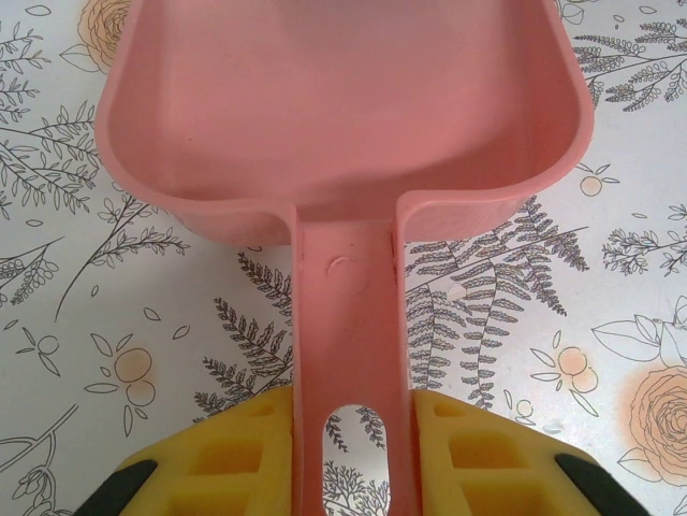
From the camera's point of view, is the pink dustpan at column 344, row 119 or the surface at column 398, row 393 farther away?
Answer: Of the surface at column 398, row 393 and the pink dustpan at column 344, row 119, the one sitting further away is the pink dustpan at column 344, row 119.
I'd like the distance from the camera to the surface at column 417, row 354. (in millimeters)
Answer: The z-distance from the camera to the surface at column 417, row 354 is 149 mm.
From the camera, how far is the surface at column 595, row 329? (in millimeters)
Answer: Seen from the camera, the surface at column 595, row 329 lies at a depth of 152 mm.
